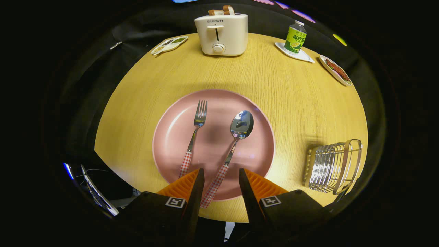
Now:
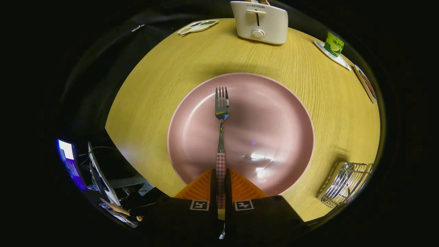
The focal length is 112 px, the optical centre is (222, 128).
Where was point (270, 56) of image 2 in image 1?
[231, 69]
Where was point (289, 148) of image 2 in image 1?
[257, 144]
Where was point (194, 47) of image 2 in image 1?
[166, 68]
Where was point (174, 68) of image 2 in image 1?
[150, 90]
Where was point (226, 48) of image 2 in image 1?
[193, 67]
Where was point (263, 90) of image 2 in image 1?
[225, 100]
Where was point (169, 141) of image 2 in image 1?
[155, 153]
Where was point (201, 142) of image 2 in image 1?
[181, 151]
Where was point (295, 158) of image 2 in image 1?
[265, 152]
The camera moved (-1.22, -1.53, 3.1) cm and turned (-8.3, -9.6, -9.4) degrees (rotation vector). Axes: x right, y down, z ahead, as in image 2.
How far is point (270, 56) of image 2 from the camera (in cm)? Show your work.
In image 1: (231, 69)
Lens distortion: too large to triangulate
Depth by eye ≈ 17.4 cm
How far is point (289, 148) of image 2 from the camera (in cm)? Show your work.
In image 1: (257, 144)
Lens distortion: too large to triangulate
Depth by eye ≈ 13.6 cm
